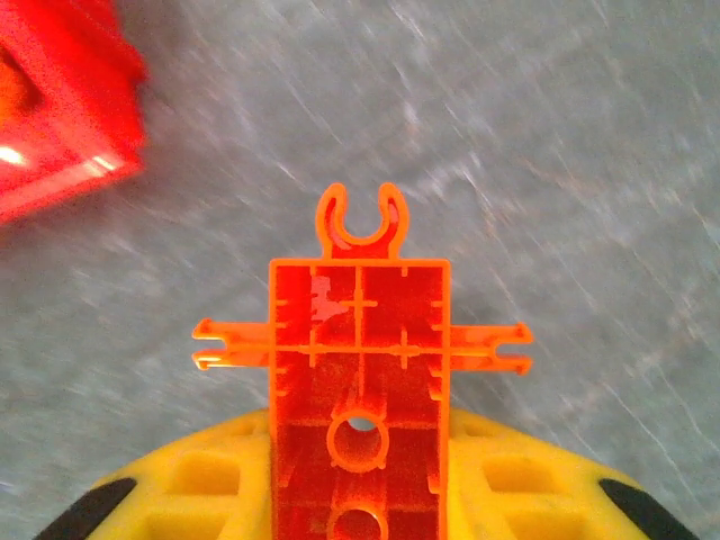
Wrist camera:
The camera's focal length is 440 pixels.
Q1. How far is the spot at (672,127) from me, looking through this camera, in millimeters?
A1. 152mm

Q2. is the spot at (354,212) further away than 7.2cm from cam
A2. Yes

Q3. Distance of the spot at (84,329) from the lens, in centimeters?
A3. 18.4cm

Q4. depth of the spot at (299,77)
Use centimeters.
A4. 18.2cm

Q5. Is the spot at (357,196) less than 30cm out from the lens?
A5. Yes

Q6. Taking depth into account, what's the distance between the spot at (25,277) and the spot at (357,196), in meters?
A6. 0.153m

